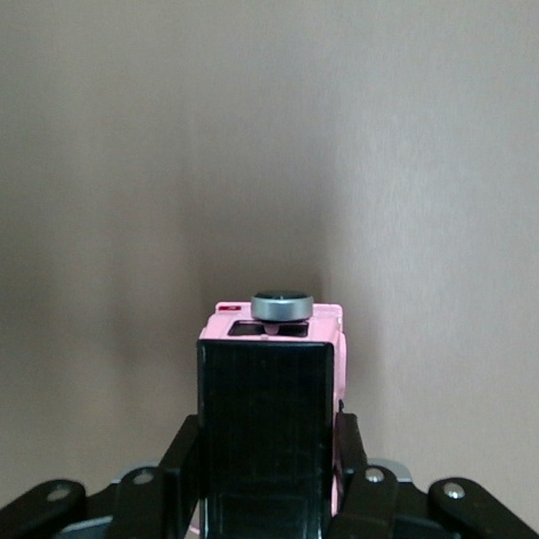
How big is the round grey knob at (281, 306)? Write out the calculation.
Actual size ~ 1.9 cm
Edges: (252, 306), (312, 306)
Size in the image = 312 - 252 = 60 px
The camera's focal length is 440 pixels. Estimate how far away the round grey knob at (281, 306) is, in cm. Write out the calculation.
Depth = focal length * actual size / size in the image = 440 * 1.9 / 60 = 13.9 cm
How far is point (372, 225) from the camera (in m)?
0.189
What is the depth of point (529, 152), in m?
0.183
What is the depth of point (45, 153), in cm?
19.3
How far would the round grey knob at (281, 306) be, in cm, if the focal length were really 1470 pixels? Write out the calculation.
Depth = focal length * actual size / size in the image = 1470 * 1.9 / 60 = 46.5 cm
